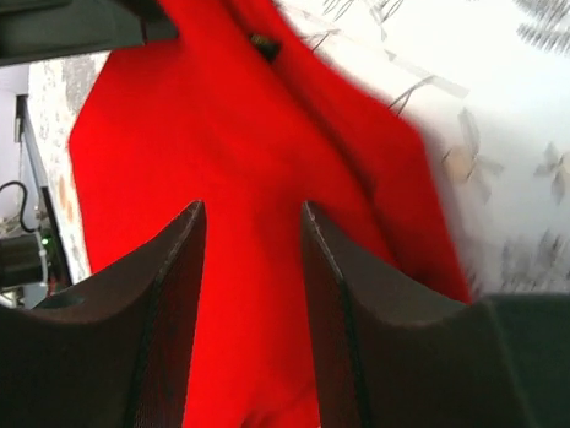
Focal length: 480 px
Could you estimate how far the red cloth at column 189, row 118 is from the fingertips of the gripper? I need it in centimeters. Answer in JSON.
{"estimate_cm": 8.1}
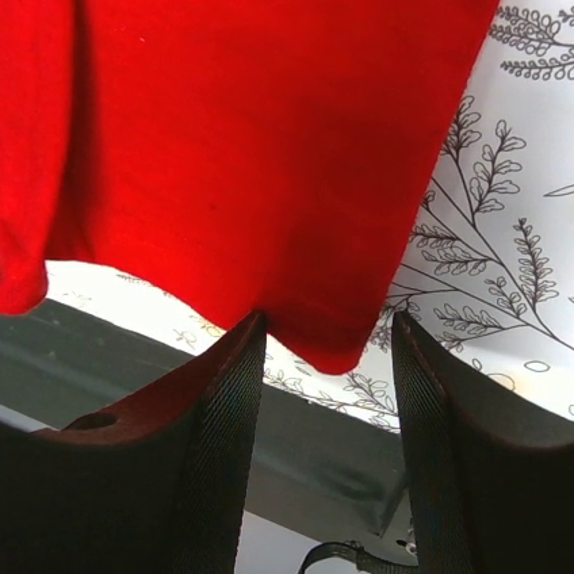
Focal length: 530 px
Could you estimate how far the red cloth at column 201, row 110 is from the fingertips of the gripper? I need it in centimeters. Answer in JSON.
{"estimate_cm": 6.5}
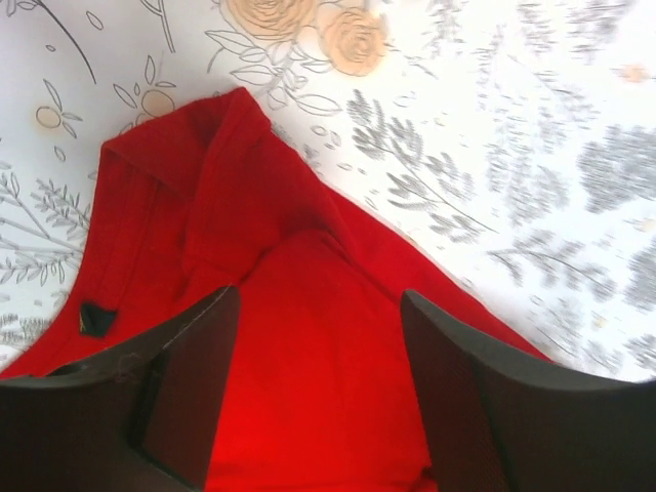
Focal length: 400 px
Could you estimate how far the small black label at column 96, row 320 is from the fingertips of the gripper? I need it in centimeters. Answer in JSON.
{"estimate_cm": 11.2}
